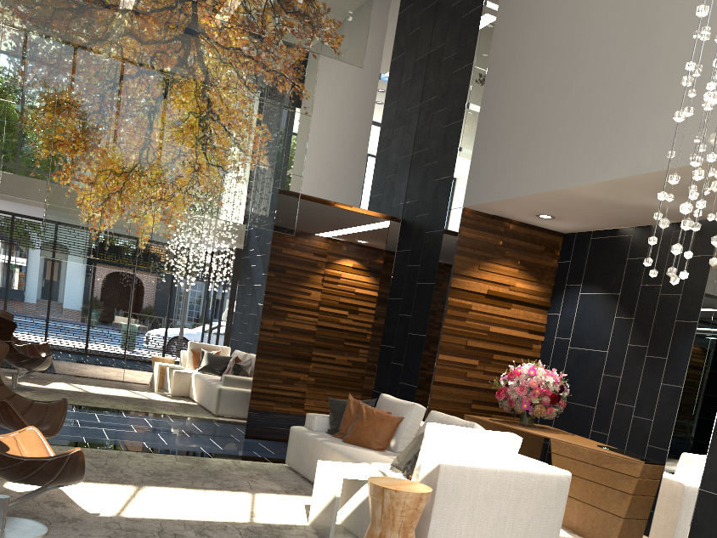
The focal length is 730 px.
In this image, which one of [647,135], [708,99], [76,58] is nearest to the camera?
[708,99]

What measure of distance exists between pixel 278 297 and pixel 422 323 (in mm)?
3907

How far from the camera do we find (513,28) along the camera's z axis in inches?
302

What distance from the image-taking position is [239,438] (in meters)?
8.19

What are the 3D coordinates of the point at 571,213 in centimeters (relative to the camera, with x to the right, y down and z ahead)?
(201, -49, 728)

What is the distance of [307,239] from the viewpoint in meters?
11.7

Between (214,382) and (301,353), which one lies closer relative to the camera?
(214,382)

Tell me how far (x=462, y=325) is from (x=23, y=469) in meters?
5.07

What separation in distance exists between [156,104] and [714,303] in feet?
16.2

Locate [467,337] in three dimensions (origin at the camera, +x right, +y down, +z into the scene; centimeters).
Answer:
(116, 72, 783)

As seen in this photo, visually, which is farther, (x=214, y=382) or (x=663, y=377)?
(x=214, y=382)

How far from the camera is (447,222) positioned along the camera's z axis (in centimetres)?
806

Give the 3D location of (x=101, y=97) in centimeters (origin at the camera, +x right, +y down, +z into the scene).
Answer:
(-223, -143, 689)

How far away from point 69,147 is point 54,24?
96 cm

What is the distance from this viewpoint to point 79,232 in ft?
22.1

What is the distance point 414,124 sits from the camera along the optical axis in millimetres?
9158

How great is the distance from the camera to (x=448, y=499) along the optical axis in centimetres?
433

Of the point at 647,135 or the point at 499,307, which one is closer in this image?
the point at 647,135

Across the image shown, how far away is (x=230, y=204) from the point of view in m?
7.31

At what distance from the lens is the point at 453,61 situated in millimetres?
8651

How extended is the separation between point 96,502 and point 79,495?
0.18 meters

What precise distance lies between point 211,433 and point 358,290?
14.9 ft

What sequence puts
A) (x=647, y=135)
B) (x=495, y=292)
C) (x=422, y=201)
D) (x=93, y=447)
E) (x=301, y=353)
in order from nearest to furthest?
(x=647, y=135) → (x=93, y=447) → (x=495, y=292) → (x=422, y=201) → (x=301, y=353)
